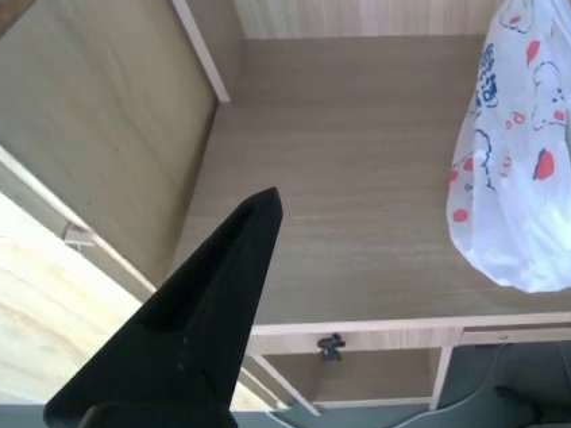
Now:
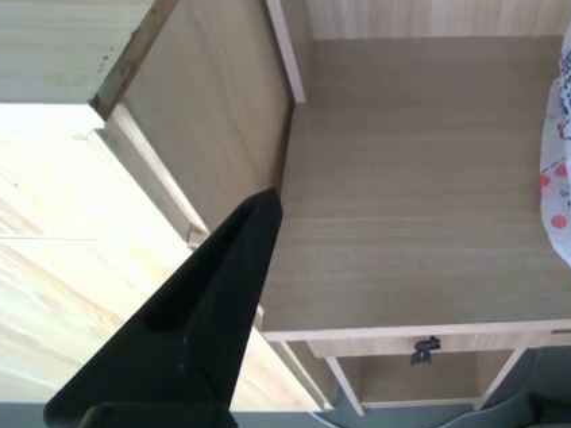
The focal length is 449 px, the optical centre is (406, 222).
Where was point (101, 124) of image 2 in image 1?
out of view
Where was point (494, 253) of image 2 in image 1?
[399, 250]
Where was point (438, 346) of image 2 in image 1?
[341, 343]
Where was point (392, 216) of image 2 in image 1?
[301, 214]
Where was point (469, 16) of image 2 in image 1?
[398, 16]
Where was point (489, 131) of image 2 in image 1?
[410, 129]
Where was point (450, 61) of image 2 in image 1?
[379, 60]
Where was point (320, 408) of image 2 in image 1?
[273, 408]
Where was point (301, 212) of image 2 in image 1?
[213, 210]
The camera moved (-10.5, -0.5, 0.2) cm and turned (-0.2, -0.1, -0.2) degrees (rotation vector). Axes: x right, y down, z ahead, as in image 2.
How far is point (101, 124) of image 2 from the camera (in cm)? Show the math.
Same point in image 1: out of view, so can't triangulate
Estimated depth ≈ 26.3 cm
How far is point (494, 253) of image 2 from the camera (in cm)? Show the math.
Same point in image 1: (399, 250)
Lens distortion: small
With the camera's turn undone = (399, 250) rotated by (0.2, 0.1, 0.2) degrees = (400, 248)
Parallax in x = 400 − 494 = -94 px
Pixels from centre = 400 − 406 = -6 px
Depth = (focal length × move right − pixels from centre × move ahead) ÷ parallax = (449 × (-10.5) − (-6) × 0.2) ÷ (-94) = (-4714.5 − (-1.2)) ÷ (-94) = -4713.3 ÷ (-94) = 50.1 cm
